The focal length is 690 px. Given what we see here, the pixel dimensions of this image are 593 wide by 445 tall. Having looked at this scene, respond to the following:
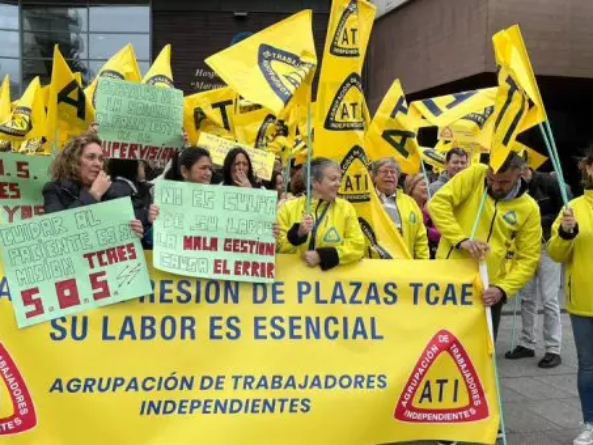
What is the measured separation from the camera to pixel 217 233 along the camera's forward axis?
394 centimetres

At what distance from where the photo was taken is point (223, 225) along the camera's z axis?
395cm

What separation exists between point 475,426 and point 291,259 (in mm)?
1515

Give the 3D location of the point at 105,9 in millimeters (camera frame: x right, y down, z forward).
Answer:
(-6758, -7527, 23975)

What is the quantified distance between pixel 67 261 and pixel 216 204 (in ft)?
2.92

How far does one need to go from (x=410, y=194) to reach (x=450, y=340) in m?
3.36

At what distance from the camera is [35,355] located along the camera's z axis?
363cm

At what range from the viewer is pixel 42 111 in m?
8.28

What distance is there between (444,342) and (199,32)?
71.6 feet

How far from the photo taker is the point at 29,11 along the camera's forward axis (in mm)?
23727

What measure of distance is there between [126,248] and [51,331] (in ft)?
1.98

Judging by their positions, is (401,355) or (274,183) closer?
(401,355)

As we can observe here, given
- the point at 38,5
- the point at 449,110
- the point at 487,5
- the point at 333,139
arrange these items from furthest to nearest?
the point at 38,5
the point at 487,5
the point at 449,110
the point at 333,139

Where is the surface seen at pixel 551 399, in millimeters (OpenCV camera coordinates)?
(2131, 1484, 5888)

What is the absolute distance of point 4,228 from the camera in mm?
3618

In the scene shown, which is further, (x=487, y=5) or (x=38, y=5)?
(x=38, y=5)

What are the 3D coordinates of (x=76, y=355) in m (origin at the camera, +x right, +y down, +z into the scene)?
(-1.20, 0.72, 3.69)

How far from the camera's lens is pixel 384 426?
4.07 metres

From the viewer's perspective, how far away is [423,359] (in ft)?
13.7

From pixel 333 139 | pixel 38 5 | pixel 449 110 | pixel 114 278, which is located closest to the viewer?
pixel 114 278

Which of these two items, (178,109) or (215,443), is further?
(178,109)

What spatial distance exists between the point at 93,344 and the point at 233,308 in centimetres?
80

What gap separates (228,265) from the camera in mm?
3923
